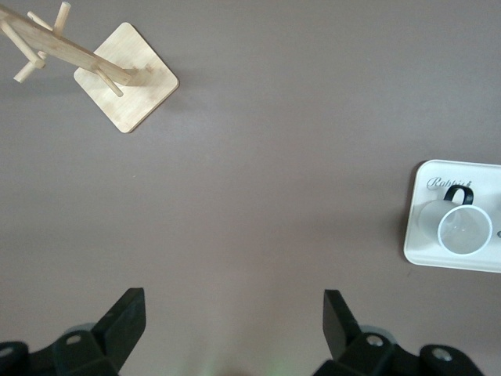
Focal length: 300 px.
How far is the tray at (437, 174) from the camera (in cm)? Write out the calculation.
Real span ≈ 22.1 cm
Edges: (451, 267), (461, 162)
Apparent span = √((461 - 451)² + (267 - 162)²) = 105 px
Depth = focal length × real span / apparent span = 300 × 22.1 / 105 = 63.1 cm
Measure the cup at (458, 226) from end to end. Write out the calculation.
Real span ≈ 11.2 cm
Edges: (439, 200), (476, 251)
Apparent span = √((476 - 439)² + (251 - 200)²) = 63 px
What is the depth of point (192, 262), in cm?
67.1
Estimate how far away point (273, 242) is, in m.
0.654
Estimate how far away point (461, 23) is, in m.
0.569
